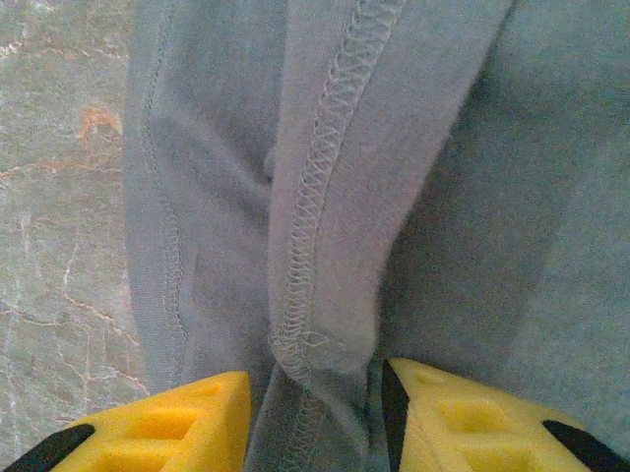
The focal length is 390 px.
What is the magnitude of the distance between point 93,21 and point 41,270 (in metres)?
0.09

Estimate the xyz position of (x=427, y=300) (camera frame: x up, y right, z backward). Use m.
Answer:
(-0.015, 0.028, -0.092)

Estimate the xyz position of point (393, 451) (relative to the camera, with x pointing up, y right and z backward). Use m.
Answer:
(-0.047, 0.018, -0.084)

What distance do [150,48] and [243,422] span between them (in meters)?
0.12

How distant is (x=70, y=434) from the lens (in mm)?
63

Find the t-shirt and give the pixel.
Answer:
(325, 177)

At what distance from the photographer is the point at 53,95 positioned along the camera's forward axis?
0.458 ft

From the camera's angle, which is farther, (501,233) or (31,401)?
(31,401)

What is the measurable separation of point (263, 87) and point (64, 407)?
132mm

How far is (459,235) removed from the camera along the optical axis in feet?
0.29

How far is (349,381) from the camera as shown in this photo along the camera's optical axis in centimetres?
9.3

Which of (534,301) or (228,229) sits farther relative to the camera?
(228,229)

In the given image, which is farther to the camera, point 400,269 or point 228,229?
point 228,229

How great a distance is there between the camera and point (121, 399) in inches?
5.11

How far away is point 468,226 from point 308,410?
5.9cm

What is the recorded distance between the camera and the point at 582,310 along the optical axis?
0.08 meters

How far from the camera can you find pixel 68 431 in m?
0.06

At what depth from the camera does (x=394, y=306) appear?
0.10m
